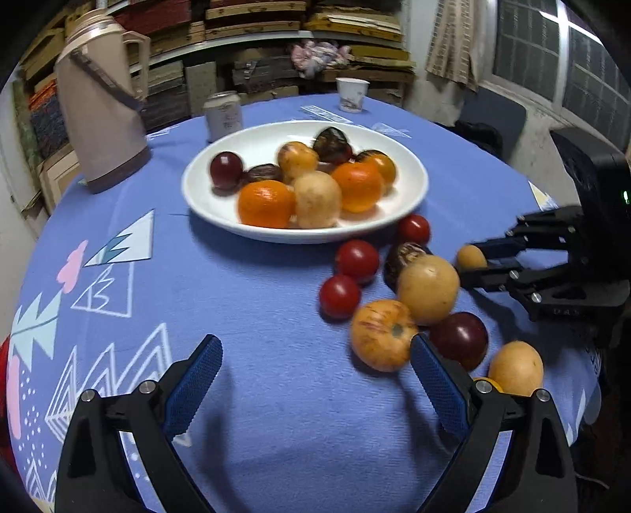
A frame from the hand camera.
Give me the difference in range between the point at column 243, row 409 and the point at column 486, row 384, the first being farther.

~5.1 cm.

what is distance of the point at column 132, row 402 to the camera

~5.3 cm.

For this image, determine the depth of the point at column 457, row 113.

~116.6 cm.

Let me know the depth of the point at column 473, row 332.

~10.9 cm.

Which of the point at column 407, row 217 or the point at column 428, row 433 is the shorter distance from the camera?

The point at column 428, row 433.

